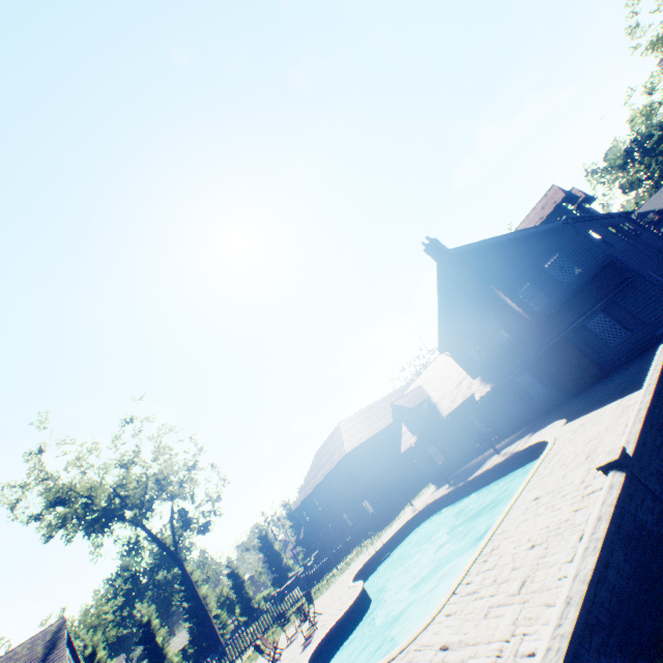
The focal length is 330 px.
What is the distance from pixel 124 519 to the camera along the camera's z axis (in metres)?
30.5

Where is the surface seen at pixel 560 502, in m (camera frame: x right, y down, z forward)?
(5.61, 4.19, 8.10)

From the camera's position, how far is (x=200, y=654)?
39531 millimetres

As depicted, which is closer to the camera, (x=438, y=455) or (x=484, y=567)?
(x=484, y=567)

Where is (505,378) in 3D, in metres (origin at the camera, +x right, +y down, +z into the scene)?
(10.31, 2.80, 19.69)

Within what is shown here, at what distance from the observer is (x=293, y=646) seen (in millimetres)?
14164

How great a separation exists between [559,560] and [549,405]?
15.8 m

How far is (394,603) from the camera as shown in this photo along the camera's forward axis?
60.5ft

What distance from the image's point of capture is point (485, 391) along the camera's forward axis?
819 inches

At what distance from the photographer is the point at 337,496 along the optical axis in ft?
127

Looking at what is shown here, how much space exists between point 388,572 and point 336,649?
8.09 metres

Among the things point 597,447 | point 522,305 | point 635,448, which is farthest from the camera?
point 522,305

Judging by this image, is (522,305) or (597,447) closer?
(597,447)

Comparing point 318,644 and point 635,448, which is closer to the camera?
point 635,448

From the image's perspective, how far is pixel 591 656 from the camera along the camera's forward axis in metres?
3.30

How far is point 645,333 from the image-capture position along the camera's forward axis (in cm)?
1548

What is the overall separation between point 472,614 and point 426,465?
22287 millimetres

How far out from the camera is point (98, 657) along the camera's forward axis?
36406 mm

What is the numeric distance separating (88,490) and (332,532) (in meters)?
28.0

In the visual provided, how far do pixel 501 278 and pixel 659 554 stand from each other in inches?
678

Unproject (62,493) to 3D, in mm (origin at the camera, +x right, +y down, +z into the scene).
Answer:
(-22009, 13273, 27141)

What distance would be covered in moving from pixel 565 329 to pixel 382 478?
24.8 metres

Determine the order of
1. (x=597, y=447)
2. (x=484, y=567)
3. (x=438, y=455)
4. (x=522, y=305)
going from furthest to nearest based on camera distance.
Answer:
(x=438, y=455)
(x=522, y=305)
(x=597, y=447)
(x=484, y=567)
